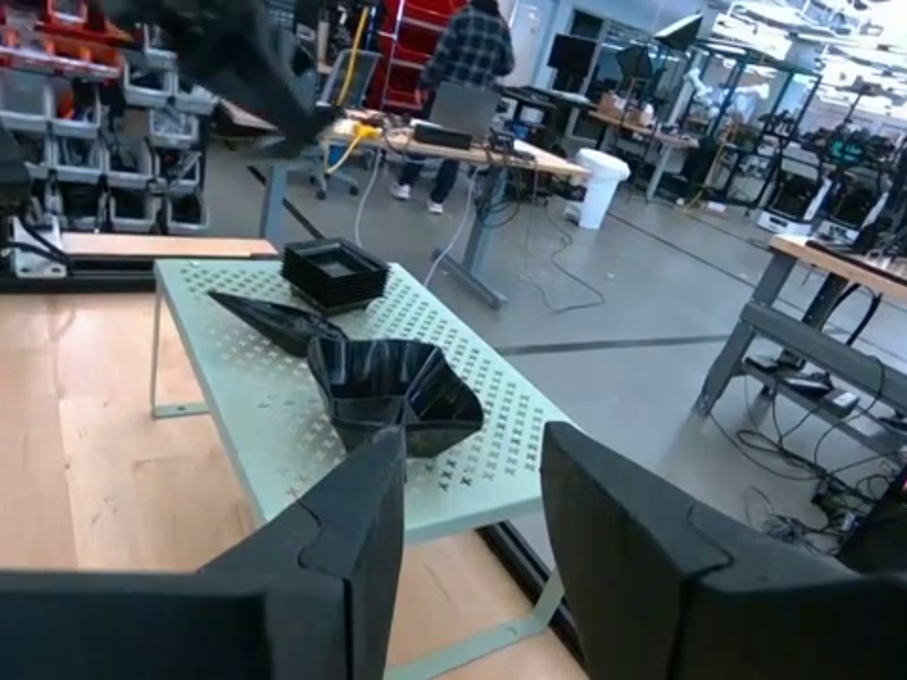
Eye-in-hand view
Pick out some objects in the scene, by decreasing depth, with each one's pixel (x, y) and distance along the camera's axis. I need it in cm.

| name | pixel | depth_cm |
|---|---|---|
| black monitor | [571, 55] | 504.3 |
| white trash bin | [607, 170] | 467.6 |
| clear plastic bin | [186, 216] | 242.2 |
| clear plastic bin | [129, 210] | 228.9 |
| clear plastic bin | [178, 170] | 223.1 |
| clear plastic bin | [131, 163] | 217.7 |
| clear plastic bin | [72, 159] | 209.5 |
| clear plastic bin | [76, 108] | 203.7 |
| black plastic bowl | [290, 329] | 42.8 |
| black plastic bowl | [365, 386] | 37.7 |

